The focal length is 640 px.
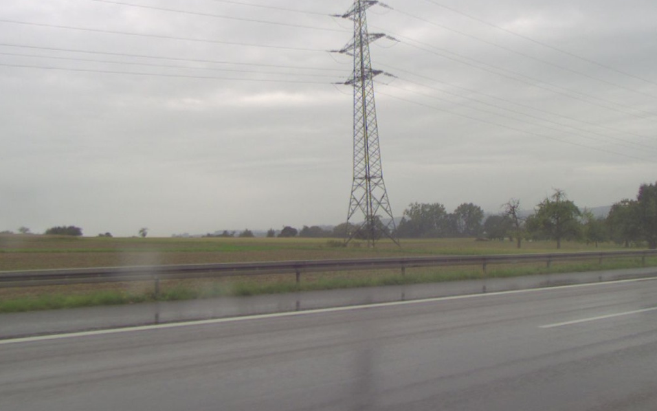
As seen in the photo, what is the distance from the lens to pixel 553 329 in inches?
374

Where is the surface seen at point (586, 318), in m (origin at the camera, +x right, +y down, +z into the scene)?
(4.36, 1.84, 10.78)

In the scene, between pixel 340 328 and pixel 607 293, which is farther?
pixel 607 293

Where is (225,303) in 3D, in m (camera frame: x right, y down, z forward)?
(-2.05, 1.89, 12.76)

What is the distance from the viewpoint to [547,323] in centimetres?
1001

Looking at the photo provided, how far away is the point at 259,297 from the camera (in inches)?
559

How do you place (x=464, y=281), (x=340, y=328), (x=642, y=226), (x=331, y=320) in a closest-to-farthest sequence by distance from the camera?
(x=340, y=328) → (x=331, y=320) → (x=464, y=281) → (x=642, y=226)

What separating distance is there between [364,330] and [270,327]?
1.43m

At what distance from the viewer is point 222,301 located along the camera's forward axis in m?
13.3

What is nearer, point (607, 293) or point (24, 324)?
point (24, 324)

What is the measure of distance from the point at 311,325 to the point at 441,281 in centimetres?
951

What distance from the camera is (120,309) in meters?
12.0

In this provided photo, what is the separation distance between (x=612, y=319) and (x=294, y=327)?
514 cm

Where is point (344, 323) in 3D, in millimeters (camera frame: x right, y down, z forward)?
(258, 1804, 10157)

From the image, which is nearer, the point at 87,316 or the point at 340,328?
the point at 340,328

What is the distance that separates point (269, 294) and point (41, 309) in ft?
15.7

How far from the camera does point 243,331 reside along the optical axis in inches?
367

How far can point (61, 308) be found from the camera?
1218 centimetres

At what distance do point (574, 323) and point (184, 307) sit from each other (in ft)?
23.3

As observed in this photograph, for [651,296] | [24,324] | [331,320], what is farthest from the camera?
[651,296]

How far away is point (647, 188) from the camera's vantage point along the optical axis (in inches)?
2741

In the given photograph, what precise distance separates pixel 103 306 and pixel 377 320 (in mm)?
5618

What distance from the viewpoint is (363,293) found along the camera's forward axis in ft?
50.5
